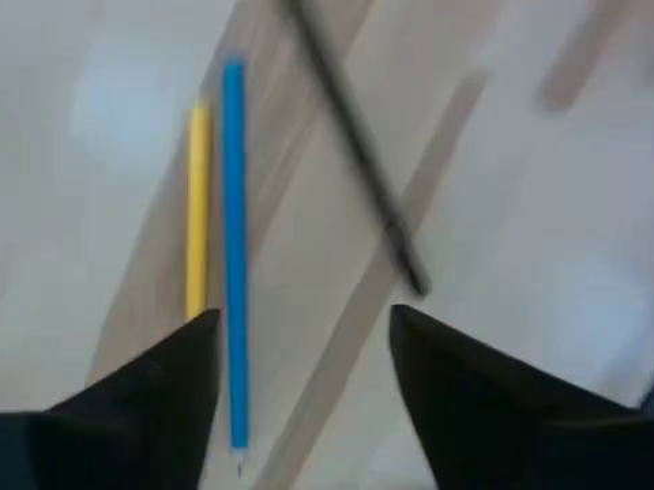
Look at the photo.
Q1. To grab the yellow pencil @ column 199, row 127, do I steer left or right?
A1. Measured against the claw, the yellow pencil @ column 199, row 127 lies left.

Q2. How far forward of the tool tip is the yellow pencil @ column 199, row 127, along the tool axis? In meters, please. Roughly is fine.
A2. To be level with the yellow pencil @ column 199, row 127, the gripper must still advance 0.07m.

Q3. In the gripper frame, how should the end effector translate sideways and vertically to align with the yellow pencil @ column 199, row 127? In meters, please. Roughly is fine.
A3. In the gripper frame, pointing the fingers straight at the yellow pencil @ column 199, row 127 calls for a shift of 0.03m left and 0.04m up.

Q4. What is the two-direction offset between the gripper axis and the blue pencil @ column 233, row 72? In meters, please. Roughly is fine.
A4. In the tool frame, pointing the fingers straight at the blue pencil @ column 233, row 72 calls for a shift of 0.02m left and 0.06m up.

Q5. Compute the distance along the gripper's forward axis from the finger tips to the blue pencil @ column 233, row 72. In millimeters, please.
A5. The gripper's remaining advance to be level with the blue pencil @ column 233, row 72 is 77mm.

